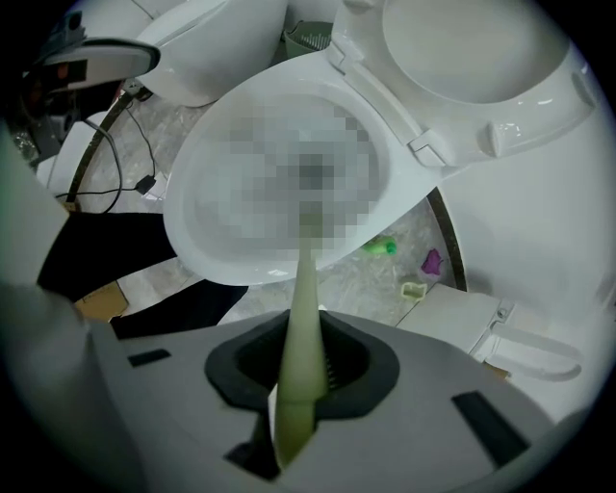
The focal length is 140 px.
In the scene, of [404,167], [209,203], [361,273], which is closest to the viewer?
[404,167]

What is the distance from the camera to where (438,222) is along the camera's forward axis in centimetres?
68.5

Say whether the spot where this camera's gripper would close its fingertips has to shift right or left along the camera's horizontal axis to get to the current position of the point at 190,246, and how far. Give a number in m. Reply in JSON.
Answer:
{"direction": "left", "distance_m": 0.183}

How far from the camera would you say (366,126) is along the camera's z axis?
0.227 meters

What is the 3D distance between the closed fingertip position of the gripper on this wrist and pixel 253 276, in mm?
132

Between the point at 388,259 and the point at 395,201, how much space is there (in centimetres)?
54.2

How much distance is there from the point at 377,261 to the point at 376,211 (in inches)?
20.58

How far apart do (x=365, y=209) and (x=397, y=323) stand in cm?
87.6

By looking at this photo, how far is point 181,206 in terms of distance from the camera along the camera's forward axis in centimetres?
18.8

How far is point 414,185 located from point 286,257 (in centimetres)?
26.5

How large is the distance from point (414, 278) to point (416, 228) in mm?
277

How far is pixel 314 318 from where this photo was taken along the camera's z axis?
0.302 ft

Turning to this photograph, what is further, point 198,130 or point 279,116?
point 279,116

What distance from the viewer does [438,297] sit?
65.7 cm

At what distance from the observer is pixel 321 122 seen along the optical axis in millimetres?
275

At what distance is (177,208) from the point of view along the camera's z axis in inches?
7.31

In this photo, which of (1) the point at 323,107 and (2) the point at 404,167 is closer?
(2) the point at 404,167

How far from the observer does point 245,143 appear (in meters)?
0.246

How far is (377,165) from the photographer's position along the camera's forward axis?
9.86 inches

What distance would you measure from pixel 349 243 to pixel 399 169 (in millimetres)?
163

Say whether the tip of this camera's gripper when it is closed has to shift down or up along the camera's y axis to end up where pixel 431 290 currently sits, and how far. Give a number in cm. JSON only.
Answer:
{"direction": "down", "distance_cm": 25.1}

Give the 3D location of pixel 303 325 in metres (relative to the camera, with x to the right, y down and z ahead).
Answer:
(-0.002, 0.054, 0.086)

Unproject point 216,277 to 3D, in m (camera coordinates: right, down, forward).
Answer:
(-0.147, 0.057, 0.208)

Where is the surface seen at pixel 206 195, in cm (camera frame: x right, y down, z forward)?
(-19.1, -8.7, 23.6)

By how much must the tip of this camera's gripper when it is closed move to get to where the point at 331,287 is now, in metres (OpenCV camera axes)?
(0.119, 0.158, 0.547)

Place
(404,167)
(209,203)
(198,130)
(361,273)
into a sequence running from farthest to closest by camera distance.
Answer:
(361,273)
(209,203)
(404,167)
(198,130)

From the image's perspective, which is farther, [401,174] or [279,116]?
[279,116]
